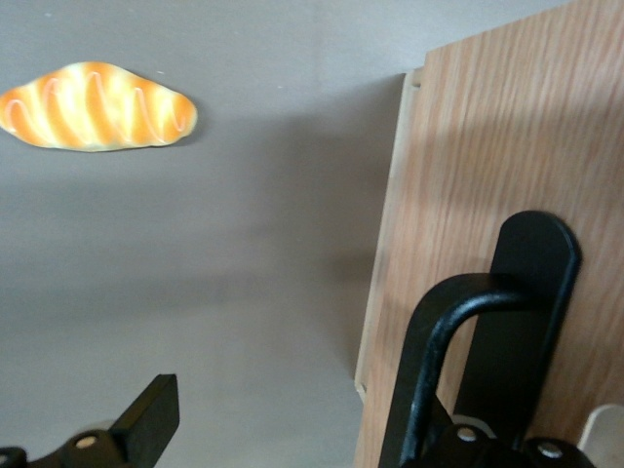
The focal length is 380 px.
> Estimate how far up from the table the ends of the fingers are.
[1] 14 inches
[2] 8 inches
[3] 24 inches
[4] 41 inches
2
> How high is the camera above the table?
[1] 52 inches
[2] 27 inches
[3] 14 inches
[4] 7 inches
3
